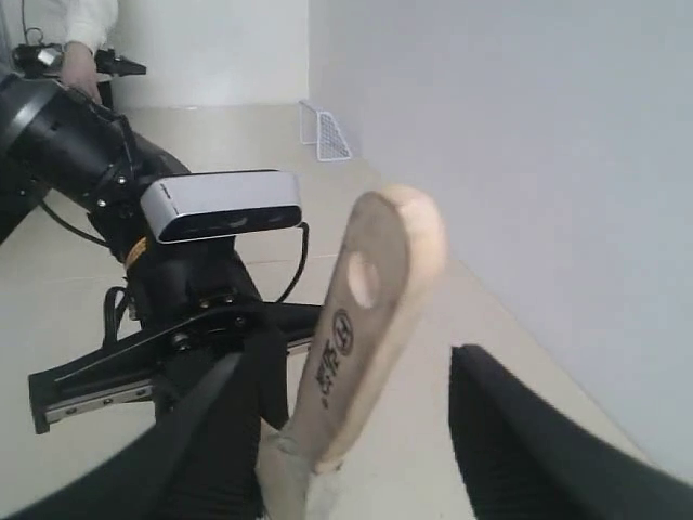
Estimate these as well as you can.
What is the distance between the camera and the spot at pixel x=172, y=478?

7.1 cm

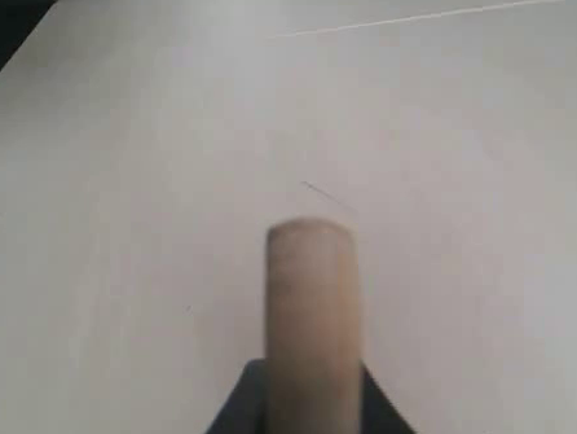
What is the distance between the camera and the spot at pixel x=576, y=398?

30.9 cm

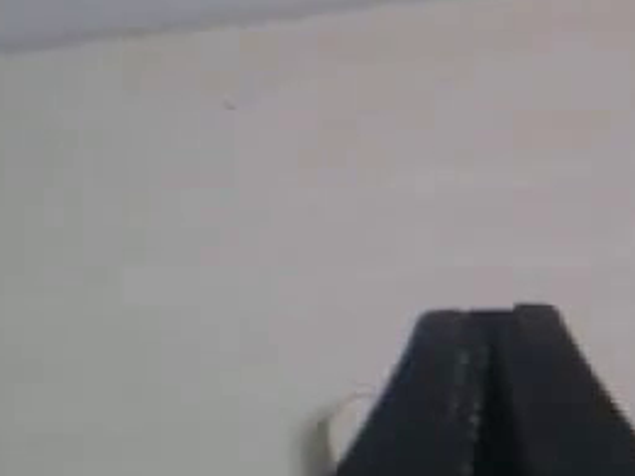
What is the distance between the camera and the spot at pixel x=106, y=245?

53.9 cm

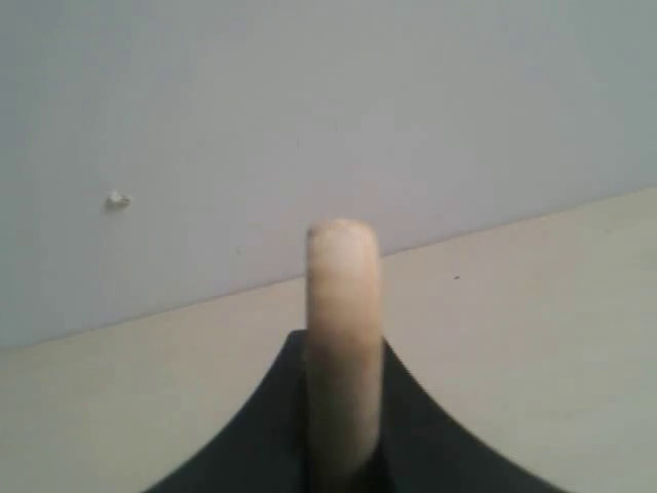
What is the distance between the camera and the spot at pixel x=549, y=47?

37.7 cm

